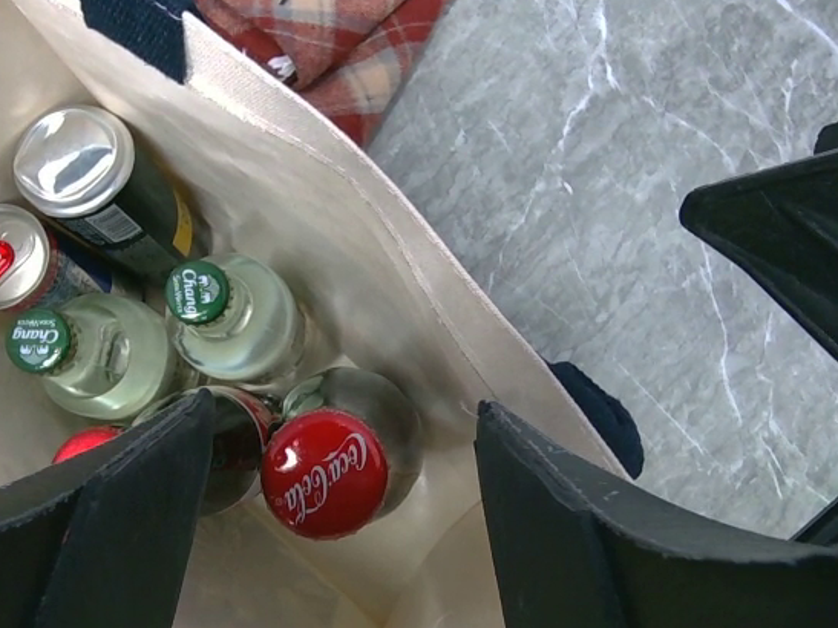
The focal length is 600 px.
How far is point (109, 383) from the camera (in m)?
0.28
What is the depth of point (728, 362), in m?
0.41
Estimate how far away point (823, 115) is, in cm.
43.5
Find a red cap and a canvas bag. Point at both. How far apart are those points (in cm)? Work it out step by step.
Red cap: at (324, 472), depth: about 12.3 cm
Canvas bag: at (380, 614), depth: about 37.5 cm
Offset in the image plane: about 14.7 cm
Depth offset = 37.5 - 12.3 = 25.2 cm
Straight-line distance = sqrt(offset in the image plane^2 + depth offset^2) = sqrt(14.7^2 + 25.2^2) = 29.2 cm
